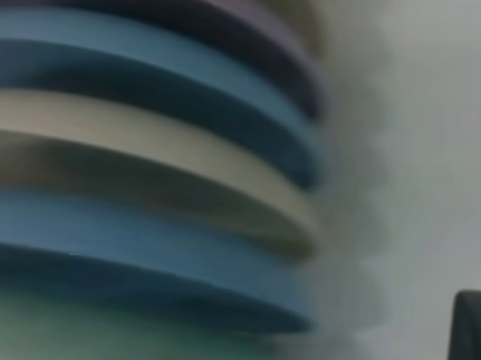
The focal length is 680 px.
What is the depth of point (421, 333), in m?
0.36
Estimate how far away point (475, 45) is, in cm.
39.1
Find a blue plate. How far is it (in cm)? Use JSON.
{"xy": [66, 246], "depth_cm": 23.0}
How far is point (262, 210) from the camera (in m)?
0.28
